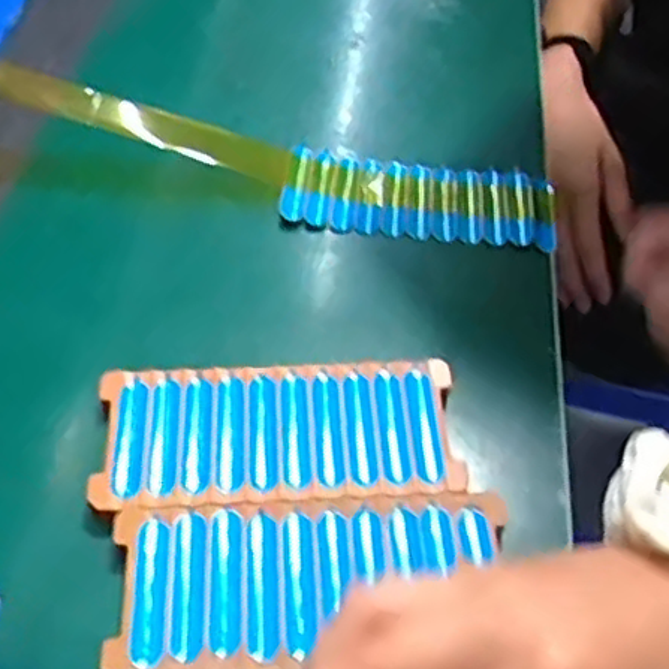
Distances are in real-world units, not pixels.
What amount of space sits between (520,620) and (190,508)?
0.196 meters

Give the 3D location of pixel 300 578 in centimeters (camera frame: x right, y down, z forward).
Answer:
(-1.5, 10.6, 39.0)

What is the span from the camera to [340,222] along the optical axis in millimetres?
525

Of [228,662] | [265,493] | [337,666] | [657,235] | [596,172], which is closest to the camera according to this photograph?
[337,666]

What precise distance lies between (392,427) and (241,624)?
0.379ft

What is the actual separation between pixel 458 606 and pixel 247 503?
16.9 cm

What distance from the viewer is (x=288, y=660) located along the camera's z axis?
367 millimetres

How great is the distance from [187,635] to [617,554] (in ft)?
0.596

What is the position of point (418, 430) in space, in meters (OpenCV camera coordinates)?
(0.041, 0.046, 0.432)

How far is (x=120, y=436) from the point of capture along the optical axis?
420 millimetres

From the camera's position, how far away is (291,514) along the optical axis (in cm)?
40.5

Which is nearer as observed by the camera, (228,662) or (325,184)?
(228,662)

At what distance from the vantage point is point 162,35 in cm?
108.9

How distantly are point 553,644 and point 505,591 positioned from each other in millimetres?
22

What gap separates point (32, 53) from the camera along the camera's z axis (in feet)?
3.737

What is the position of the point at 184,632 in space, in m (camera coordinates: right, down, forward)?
(-0.062, 0.123, 0.372)

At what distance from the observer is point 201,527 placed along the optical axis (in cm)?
40.1

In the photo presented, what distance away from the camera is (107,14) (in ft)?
3.590

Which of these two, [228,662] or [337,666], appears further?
[228,662]

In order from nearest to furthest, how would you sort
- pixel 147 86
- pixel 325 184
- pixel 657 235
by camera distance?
pixel 657 235
pixel 325 184
pixel 147 86

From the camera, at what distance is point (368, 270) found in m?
0.528

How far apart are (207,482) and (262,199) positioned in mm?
189

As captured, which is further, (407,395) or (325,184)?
(325,184)
